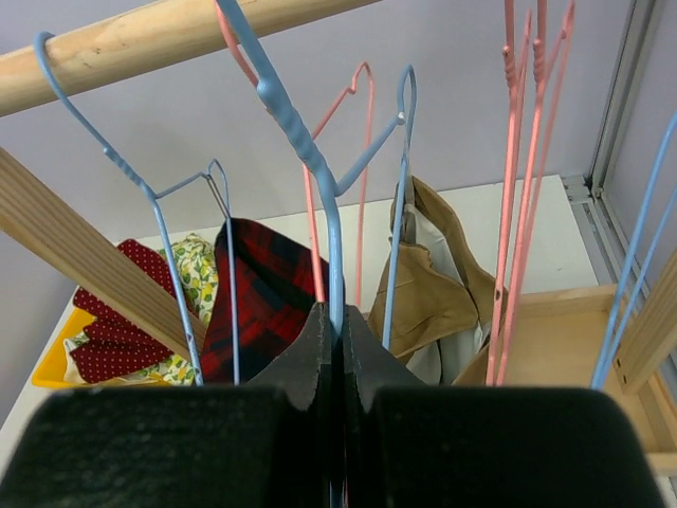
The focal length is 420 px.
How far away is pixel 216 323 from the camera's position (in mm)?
486

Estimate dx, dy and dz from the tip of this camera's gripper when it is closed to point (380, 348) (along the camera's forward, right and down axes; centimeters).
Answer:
(-5.0, 1.1, 0.2)

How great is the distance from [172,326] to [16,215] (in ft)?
0.646

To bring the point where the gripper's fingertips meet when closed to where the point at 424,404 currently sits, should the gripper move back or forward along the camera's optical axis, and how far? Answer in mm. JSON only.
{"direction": "back", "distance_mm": 116}

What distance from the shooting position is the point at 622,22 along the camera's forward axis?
0.574 metres

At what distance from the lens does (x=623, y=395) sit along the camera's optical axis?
1.761 feet

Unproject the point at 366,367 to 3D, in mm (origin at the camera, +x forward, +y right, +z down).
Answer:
(87, 5, 23)

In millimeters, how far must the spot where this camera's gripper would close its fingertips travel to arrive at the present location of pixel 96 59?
182

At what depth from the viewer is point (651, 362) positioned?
1.502 feet

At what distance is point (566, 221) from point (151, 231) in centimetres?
90.5

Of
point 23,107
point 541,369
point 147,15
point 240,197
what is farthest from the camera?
point 240,197

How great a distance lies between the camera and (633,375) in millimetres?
504

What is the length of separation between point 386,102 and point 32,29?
558mm

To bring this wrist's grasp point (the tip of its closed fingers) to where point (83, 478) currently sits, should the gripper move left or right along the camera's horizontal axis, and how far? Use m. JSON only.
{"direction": "left", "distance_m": 0.017}

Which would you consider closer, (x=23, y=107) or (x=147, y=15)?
(x=147, y=15)

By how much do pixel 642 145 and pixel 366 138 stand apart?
1.438ft

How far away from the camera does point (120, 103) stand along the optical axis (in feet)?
2.365

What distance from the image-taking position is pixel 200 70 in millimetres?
663

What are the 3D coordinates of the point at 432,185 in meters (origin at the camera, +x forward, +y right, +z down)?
(0.839, 0.181, -0.148)

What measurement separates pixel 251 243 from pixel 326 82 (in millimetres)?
353

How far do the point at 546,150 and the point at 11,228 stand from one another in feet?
2.519

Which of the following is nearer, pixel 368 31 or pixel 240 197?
pixel 368 31

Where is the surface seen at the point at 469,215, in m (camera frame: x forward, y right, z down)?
(0.793, 0.242, -0.083)

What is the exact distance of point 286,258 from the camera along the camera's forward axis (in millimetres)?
466

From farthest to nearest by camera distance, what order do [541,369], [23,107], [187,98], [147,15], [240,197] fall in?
[240,197]
[187,98]
[541,369]
[23,107]
[147,15]

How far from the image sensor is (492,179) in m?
0.815

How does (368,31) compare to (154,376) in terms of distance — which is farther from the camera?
(154,376)
